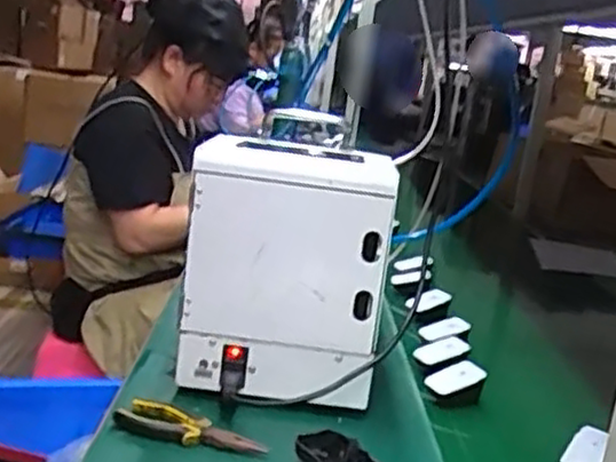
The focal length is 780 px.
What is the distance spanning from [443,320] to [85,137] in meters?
0.799

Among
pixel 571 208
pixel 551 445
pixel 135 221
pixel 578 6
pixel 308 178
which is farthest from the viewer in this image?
pixel 571 208

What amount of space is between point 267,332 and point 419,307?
0.466 m

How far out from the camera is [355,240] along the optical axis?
821 millimetres

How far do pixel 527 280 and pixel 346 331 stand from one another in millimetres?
1037

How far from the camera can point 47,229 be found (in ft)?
8.009

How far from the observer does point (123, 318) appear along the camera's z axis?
5.117 feet

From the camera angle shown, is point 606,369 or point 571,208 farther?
point 571,208

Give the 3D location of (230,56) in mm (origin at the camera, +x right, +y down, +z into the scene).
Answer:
(-155, -350, 1569)

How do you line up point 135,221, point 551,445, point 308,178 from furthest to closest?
point 135,221 > point 551,445 > point 308,178

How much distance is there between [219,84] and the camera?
5.159ft

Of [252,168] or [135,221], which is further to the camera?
[135,221]

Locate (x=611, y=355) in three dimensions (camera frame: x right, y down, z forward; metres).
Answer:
(0.635, 0.260, 1.617)

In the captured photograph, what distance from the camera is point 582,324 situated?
65.54 inches

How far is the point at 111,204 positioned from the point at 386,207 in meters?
0.851

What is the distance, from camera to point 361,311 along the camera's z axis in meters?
0.835

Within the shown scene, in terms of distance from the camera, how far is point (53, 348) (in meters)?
1.643

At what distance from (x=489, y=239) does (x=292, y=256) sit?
1140mm

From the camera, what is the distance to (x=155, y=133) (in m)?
1.527

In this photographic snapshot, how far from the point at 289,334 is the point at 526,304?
1037 millimetres

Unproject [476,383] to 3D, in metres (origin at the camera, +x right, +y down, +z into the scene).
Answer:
(0.204, 0.184, 0.939)

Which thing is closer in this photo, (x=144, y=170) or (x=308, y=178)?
(x=308, y=178)

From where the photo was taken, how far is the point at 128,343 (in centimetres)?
155.7
